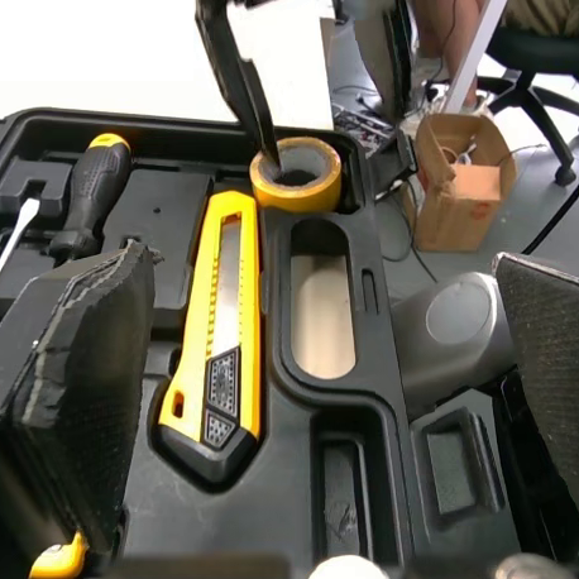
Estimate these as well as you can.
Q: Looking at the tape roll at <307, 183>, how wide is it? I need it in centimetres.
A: 4.4 centimetres
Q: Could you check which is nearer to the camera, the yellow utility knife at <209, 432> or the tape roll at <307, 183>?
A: The yellow utility knife
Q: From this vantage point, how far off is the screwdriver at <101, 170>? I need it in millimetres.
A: 242 millimetres
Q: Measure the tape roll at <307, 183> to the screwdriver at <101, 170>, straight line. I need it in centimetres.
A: 10.1 centimetres
